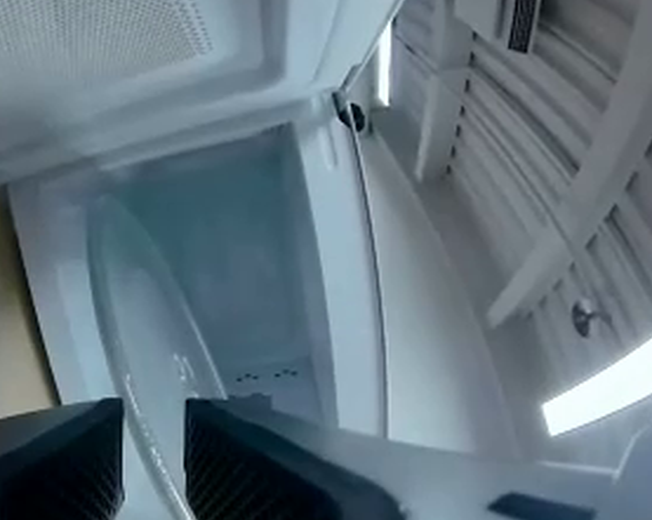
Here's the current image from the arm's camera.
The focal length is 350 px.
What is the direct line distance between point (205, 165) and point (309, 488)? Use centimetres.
Approximately 41.9 cm.
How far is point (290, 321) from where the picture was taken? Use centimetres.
49.9 cm or so.
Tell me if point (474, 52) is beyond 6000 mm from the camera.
nope
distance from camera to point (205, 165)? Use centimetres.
I'd say 42.7 cm.
